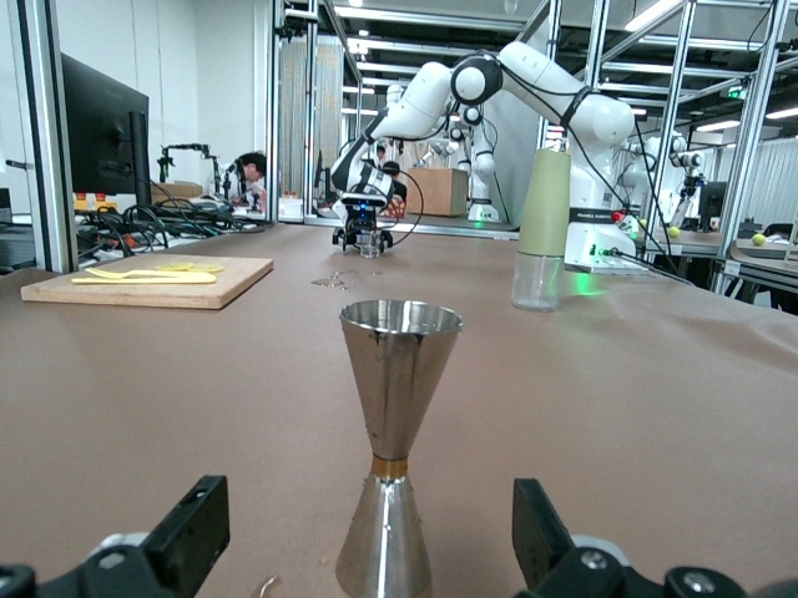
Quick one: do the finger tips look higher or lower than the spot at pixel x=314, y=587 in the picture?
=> higher
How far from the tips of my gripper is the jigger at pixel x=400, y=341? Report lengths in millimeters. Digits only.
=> 50
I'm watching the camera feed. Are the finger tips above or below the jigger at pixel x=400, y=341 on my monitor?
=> below
